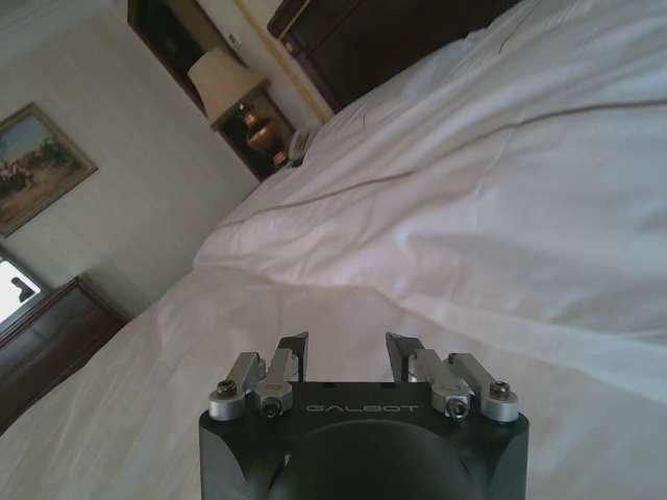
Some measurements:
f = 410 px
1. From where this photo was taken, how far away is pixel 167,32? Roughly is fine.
Close to 301 centimetres.
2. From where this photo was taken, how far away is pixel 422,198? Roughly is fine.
Close to 41 centimetres.
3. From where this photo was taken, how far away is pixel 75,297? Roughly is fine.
Close to 260 centimetres.
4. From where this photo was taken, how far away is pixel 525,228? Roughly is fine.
Close to 30 centimetres.
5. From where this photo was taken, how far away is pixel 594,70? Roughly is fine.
Close to 34 centimetres.
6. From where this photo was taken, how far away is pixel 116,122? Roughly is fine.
Close to 309 centimetres.
